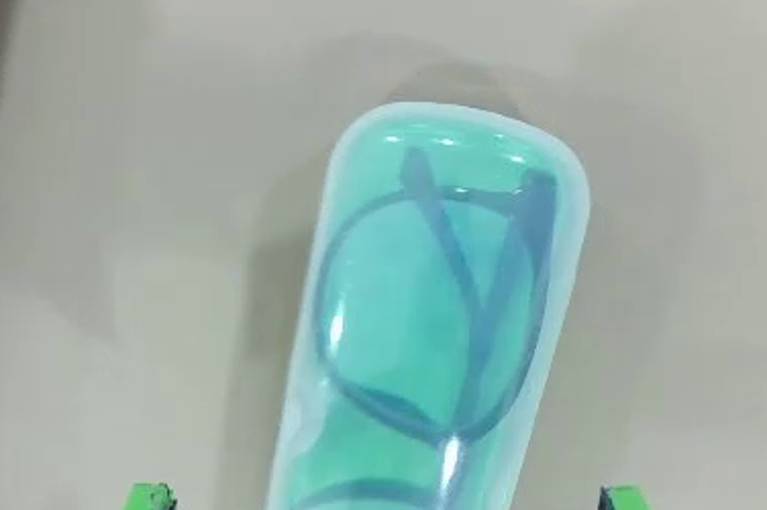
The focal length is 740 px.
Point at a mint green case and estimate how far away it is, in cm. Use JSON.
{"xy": [455, 207], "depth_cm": 16.5}
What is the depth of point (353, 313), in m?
0.170
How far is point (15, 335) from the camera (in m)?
0.188
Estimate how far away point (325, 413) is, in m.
0.176
